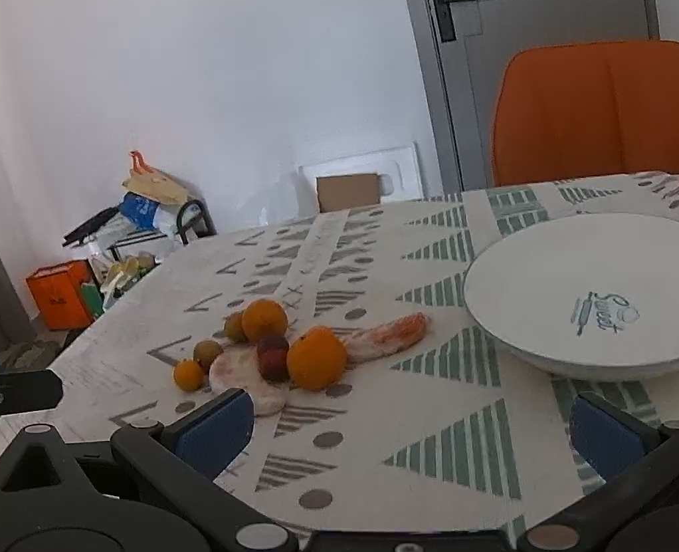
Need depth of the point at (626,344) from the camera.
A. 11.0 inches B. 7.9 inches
A

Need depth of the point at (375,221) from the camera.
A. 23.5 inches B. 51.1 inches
A

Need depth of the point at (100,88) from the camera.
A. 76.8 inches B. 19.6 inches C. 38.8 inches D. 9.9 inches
A

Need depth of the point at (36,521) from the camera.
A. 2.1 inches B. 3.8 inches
A

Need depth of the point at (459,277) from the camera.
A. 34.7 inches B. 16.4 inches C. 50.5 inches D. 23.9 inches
B

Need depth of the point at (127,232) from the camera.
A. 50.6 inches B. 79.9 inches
B

